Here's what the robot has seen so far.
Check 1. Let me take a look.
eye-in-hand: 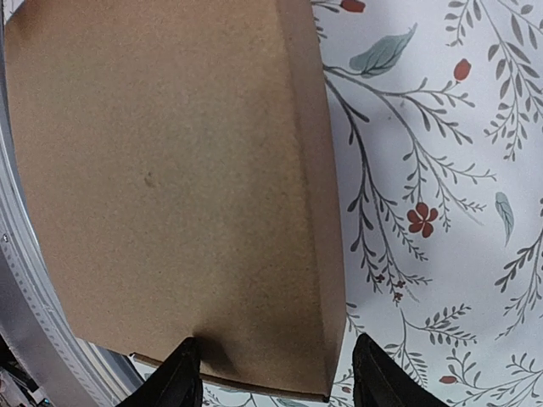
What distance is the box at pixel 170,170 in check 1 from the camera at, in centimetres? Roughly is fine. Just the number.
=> 7
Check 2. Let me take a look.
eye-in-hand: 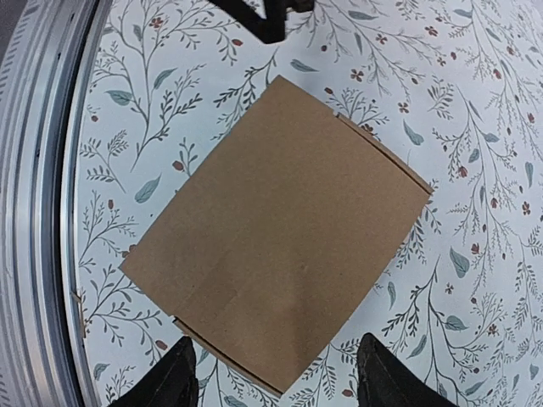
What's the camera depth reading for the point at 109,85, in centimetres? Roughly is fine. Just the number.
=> 24
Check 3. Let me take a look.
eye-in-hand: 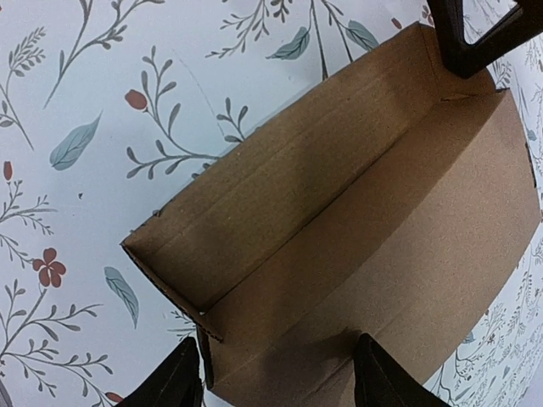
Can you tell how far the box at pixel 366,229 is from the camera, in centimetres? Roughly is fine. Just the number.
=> 10
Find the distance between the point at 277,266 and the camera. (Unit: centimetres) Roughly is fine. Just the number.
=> 12
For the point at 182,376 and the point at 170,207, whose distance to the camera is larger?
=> point at 170,207
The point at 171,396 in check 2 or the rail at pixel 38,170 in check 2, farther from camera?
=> rail at pixel 38,170 in check 2
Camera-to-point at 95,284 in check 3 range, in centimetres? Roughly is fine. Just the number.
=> 11
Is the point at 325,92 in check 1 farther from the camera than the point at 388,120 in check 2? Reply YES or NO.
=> NO
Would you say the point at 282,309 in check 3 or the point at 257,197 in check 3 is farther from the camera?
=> point at 257,197 in check 3
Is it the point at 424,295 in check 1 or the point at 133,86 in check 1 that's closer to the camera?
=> point at 133,86 in check 1
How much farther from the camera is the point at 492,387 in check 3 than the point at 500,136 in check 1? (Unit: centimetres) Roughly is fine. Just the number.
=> 16
